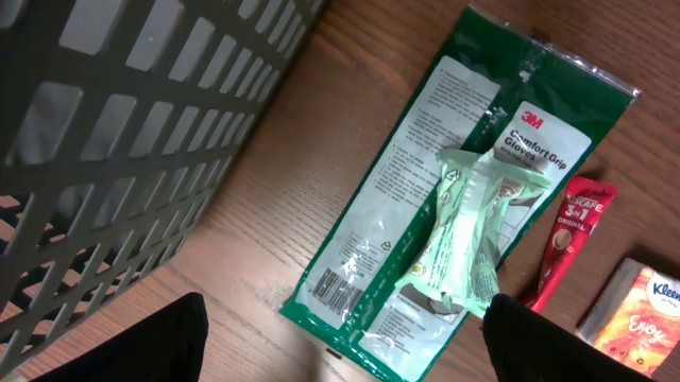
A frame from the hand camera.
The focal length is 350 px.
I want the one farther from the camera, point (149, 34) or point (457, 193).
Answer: point (457, 193)
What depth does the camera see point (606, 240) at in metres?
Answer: 0.275 metres
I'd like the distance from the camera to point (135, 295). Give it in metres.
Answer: 0.340 metres
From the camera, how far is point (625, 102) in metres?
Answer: 0.253 metres
